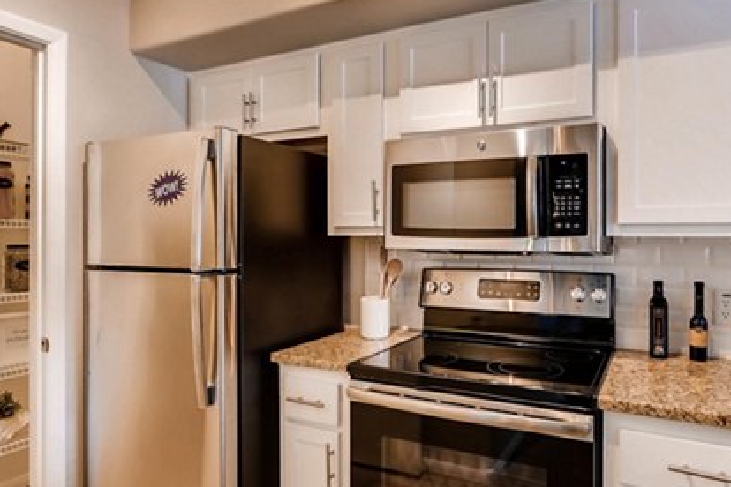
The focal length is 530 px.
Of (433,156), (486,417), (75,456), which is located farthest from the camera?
(75,456)

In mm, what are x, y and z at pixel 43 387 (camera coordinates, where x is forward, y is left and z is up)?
(2091, 1180, -527)

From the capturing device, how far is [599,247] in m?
1.57

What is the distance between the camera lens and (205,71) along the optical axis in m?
2.53

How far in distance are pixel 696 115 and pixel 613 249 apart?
0.55 metres

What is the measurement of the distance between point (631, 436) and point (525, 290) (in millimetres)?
723

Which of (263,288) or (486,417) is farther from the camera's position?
(263,288)

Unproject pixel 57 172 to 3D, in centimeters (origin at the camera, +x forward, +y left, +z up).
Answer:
(209, 115, 27)

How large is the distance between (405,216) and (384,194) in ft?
0.47

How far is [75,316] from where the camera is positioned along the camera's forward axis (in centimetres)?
216

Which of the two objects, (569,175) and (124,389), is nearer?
(569,175)

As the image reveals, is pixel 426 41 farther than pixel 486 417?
Yes

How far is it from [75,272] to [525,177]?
1.74 meters

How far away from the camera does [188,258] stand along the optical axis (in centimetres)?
185

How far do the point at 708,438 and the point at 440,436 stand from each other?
2.26ft

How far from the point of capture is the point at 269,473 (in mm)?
1939

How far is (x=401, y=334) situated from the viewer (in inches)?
87.1

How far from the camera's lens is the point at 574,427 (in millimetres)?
1320

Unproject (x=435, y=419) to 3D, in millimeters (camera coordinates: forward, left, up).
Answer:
(1546, -209, -509)

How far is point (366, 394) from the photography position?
5.47ft

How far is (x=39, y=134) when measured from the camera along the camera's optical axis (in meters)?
2.07

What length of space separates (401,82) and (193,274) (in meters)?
1.02

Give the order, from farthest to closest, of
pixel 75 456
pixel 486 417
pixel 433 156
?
pixel 75 456 → pixel 433 156 → pixel 486 417
